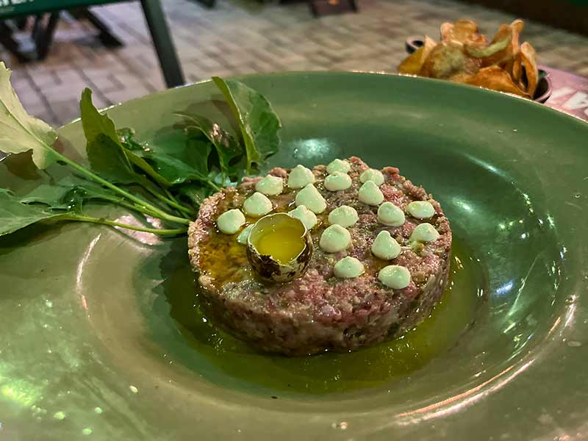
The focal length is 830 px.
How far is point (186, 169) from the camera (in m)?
0.412
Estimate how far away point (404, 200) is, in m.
0.395
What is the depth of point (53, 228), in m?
0.375
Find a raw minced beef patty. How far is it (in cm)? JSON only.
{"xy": [318, 287], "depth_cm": 34.7}
